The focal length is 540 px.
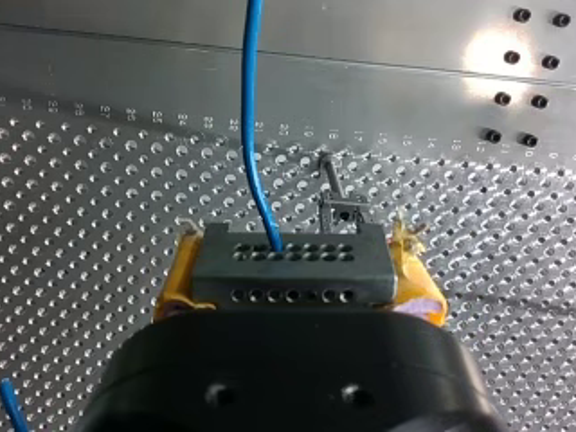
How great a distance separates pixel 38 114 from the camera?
42.6 cm

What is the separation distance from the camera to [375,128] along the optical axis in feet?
1.418

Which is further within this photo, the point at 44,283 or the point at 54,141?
the point at 44,283

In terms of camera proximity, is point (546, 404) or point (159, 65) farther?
point (546, 404)

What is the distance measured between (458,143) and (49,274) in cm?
36.5

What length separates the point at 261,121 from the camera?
42.9 centimetres

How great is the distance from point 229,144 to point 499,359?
32.3cm

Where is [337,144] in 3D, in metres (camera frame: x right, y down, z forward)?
(0.040, -0.058, 0.436)

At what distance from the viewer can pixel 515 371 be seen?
20.30 inches

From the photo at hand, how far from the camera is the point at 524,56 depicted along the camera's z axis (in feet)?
1.357

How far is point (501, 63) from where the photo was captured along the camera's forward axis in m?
0.416

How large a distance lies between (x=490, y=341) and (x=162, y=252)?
31.2 centimetres

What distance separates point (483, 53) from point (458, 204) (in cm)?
12.1

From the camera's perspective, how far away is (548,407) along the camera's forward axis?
532 mm

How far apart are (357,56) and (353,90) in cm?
2.5

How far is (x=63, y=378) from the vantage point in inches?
20.18

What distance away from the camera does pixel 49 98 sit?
1.384 feet

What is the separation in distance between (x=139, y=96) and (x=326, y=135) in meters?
0.150

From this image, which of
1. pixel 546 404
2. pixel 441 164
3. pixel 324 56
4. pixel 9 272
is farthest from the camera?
pixel 546 404

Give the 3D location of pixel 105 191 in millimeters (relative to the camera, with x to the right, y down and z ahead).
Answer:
(-151, -20, 448)

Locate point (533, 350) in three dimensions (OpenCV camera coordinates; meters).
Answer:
(0.231, 0.126, 0.507)

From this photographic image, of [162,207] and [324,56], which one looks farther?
[162,207]

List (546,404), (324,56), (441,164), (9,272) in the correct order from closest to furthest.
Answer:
(324,56) < (441,164) < (9,272) < (546,404)
